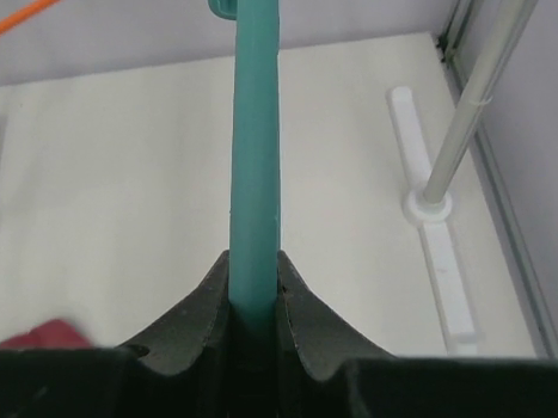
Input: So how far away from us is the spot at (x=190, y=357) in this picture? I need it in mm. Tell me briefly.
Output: From where the picture was taken, the spot at (x=190, y=357) is about 69mm away.
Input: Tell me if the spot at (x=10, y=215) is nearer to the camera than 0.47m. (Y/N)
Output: N
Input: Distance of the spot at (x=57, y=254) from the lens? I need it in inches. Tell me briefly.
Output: In this image, the depth of the spot at (x=57, y=254) is roughly 24.4in.
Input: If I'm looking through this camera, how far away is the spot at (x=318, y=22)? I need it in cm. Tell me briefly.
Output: The spot at (x=318, y=22) appears at a camera distance of 70.6cm.
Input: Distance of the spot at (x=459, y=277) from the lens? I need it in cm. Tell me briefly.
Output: The camera is separated from the spot at (x=459, y=277) by 56.5cm.
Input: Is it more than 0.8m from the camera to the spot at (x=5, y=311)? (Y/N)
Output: N
